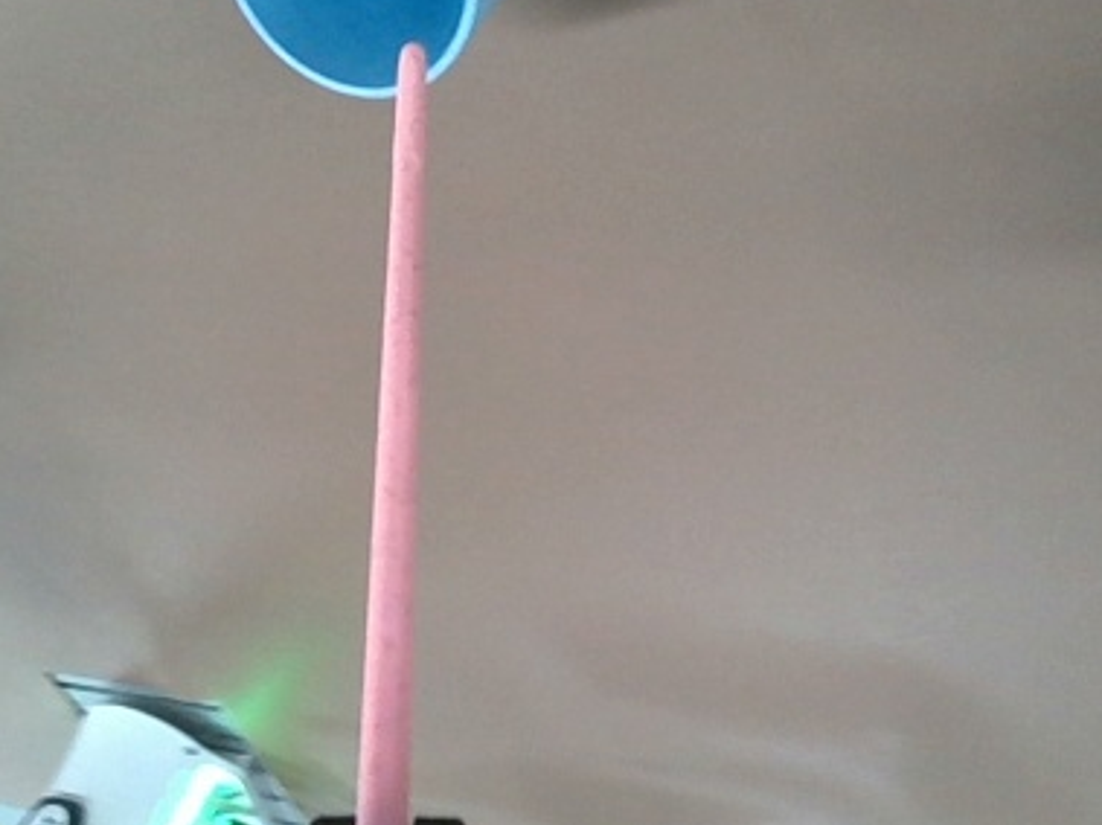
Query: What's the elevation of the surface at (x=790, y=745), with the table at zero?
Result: Roughly 0.0 cm.
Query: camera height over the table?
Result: Roughly 37.8 cm.
